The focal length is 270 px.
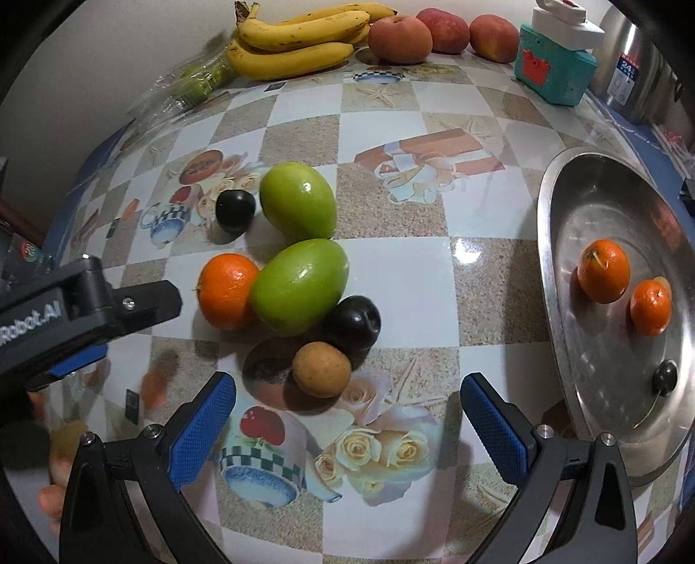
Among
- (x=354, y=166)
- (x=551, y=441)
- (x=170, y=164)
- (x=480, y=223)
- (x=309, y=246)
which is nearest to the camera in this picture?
(x=551, y=441)

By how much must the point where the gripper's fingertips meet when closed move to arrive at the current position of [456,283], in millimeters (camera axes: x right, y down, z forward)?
(58, -44, 5)

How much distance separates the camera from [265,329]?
14.4 centimetres

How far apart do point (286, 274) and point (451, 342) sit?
0.282 feet

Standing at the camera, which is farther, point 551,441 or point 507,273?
point 507,273

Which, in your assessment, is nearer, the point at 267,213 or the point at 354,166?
the point at 267,213

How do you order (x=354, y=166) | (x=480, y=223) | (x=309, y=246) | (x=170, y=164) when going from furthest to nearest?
(x=170, y=164), (x=354, y=166), (x=480, y=223), (x=309, y=246)

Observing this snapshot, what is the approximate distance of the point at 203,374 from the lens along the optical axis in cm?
14.2

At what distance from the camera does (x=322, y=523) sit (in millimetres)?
105

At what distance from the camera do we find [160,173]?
21.5 cm

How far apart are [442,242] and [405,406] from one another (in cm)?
9.1

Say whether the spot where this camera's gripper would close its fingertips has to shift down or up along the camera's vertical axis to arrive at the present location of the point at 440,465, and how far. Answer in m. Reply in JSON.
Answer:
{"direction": "down", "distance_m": 0.047}

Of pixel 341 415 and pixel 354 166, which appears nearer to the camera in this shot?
pixel 341 415

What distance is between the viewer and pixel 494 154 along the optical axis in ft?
0.504

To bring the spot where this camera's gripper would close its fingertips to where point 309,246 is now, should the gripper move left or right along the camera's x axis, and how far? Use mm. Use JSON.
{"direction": "left", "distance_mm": 18}

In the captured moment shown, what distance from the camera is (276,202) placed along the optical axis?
131 millimetres

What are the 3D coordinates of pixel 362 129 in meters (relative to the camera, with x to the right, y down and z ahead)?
(0.013, -0.132, 0.177)

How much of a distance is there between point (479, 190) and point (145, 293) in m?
0.194

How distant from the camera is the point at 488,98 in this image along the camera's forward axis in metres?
0.174

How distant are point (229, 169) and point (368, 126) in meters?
0.119

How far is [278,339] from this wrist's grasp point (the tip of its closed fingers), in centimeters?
4.2

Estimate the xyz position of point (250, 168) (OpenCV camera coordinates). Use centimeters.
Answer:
(-7.6, -10.3, 18.5)

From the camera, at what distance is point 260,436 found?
0.411 ft

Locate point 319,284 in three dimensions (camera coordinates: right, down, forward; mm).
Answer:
(-11, -6, 113)

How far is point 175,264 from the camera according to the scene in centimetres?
17.1

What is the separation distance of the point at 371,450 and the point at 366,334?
0.059m

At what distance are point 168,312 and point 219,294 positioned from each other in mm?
27
